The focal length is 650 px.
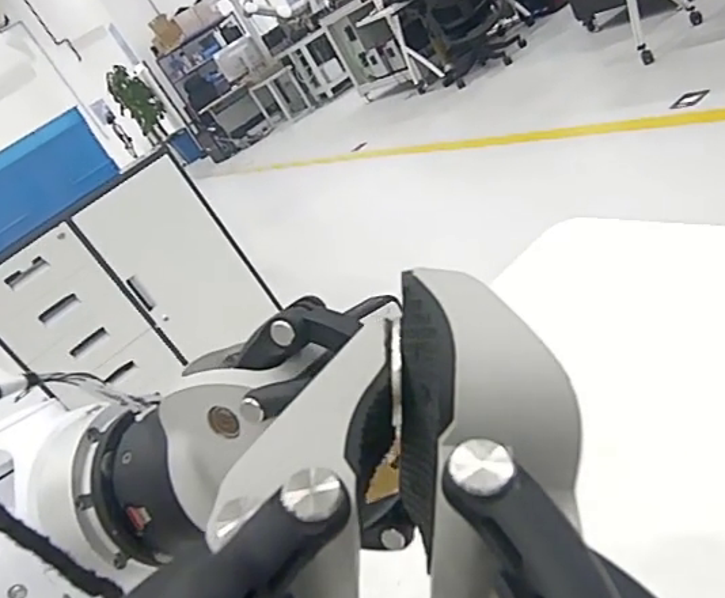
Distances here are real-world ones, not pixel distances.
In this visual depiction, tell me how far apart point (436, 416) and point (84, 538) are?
0.186m

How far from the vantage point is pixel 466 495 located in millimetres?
81

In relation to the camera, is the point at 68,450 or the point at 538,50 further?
the point at 538,50

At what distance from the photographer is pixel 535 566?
0.073 m

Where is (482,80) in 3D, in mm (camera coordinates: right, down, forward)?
(770, -1401, 4105)

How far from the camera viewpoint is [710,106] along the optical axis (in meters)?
2.232

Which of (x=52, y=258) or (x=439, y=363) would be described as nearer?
(x=439, y=363)

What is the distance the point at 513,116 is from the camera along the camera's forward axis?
10.619 feet

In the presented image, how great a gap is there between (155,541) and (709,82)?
2.705m

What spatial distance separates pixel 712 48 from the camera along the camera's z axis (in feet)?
8.651

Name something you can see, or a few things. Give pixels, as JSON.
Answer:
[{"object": "key", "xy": [384, 480]}]

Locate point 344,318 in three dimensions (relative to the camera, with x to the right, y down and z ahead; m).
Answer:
(-0.005, 0.004, 0.201)

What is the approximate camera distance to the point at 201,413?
0.682 ft

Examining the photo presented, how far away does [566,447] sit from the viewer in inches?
3.68

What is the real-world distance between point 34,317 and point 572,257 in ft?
4.700

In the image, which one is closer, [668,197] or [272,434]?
[272,434]

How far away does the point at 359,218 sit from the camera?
320.6 cm

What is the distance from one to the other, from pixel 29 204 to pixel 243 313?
2.054 ft
